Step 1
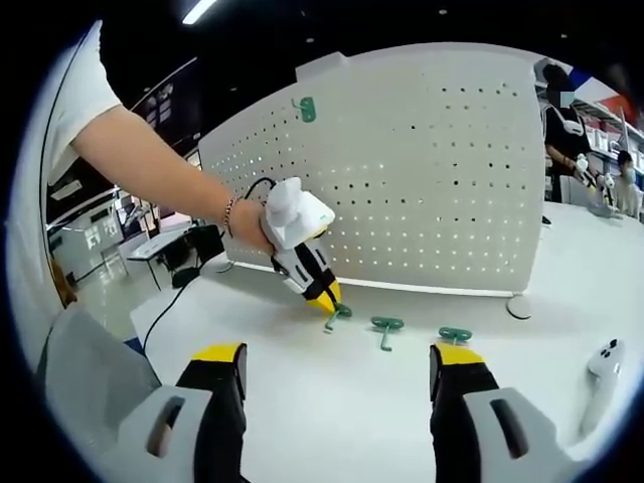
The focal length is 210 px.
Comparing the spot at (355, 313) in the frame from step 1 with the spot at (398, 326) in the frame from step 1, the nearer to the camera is the spot at (398, 326) in the frame from step 1.
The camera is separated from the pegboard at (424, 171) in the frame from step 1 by 0.257 m.
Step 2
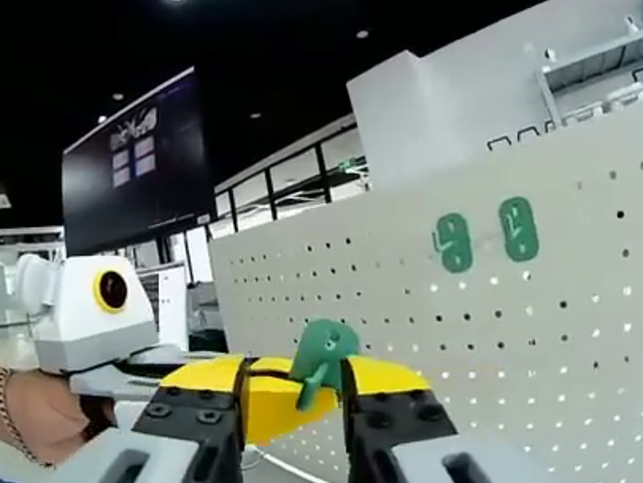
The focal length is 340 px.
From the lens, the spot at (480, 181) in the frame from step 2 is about 0.224 m away.
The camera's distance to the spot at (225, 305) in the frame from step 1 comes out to 0.387 m.
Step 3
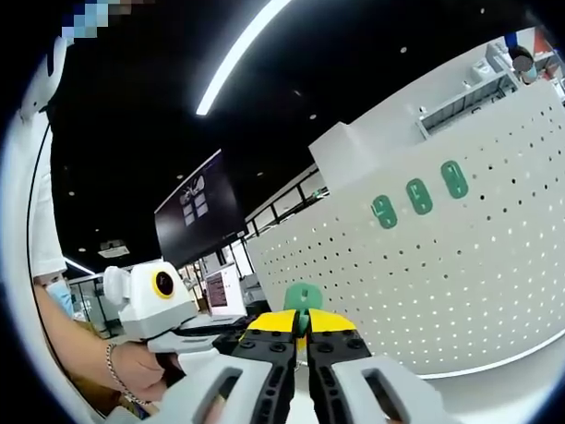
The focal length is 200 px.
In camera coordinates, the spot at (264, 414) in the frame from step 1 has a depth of 0.171 m.
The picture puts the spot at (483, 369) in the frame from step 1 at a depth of 0.065 m.
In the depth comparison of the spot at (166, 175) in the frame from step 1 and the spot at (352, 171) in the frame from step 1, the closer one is the spot at (166, 175) in the frame from step 1.
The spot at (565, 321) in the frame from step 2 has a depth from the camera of 0.188 m.
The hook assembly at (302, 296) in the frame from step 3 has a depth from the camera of 0.122 m.
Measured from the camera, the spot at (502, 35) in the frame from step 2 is 2.081 m away.
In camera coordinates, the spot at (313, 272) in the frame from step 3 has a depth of 0.343 m.
